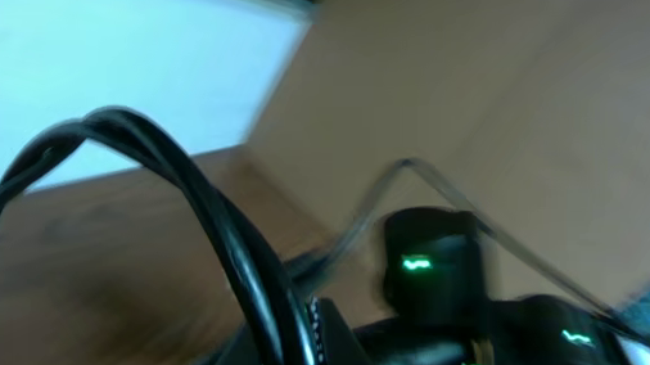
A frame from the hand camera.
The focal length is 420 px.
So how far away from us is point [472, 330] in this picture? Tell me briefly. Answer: The z-distance from the camera to point [472, 330] is 26.7 centimeters.
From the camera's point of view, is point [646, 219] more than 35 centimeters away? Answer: Yes.
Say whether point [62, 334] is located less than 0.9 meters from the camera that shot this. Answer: Yes.
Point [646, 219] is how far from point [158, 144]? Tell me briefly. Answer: The 3D distance between point [158, 144] and point [646, 219] comes to 87.7 centimeters.
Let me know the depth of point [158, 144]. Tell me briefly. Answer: In camera coordinates, point [158, 144] has a depth of 8.9 centimeters.
